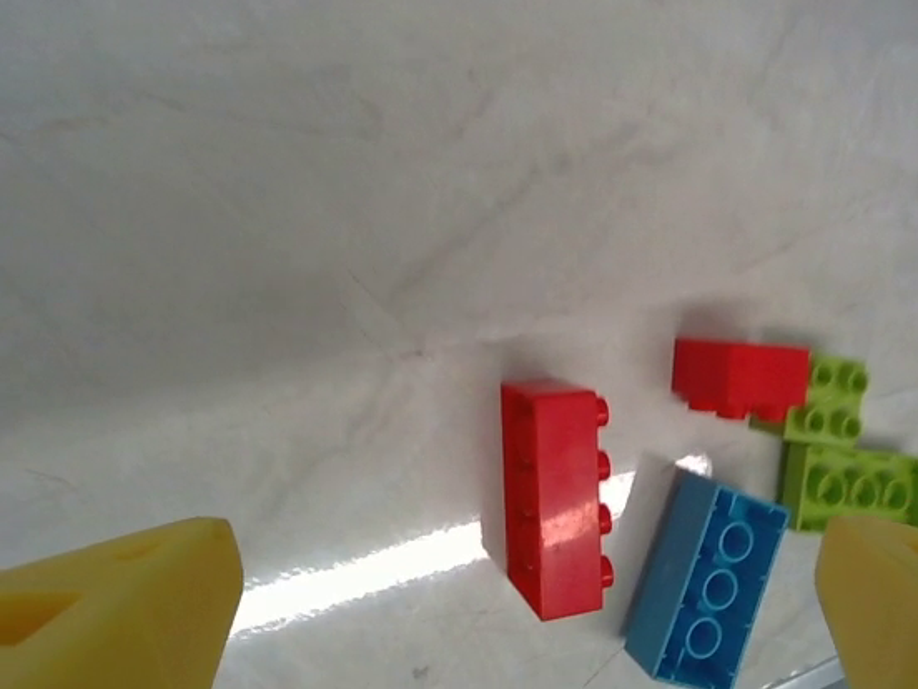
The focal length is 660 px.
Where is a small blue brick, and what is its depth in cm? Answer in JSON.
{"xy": [719, 540], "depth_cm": 20.9}
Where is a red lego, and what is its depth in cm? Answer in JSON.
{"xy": [556, 465], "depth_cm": 18.1}
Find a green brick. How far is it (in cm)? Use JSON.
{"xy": [825, 481], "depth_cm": 24.0}
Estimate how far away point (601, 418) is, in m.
0.19
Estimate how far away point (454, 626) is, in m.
0.20
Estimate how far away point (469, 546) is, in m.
0.20
